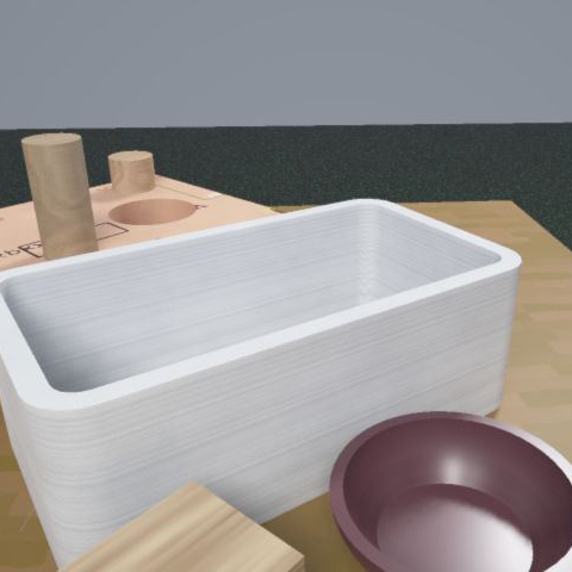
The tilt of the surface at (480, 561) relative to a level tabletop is 0 degrees.
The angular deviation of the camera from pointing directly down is 65 degrees.
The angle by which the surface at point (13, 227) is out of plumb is 90 degrees.
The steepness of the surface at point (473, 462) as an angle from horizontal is 53 degrees.
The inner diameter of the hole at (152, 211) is 5 centimeters.
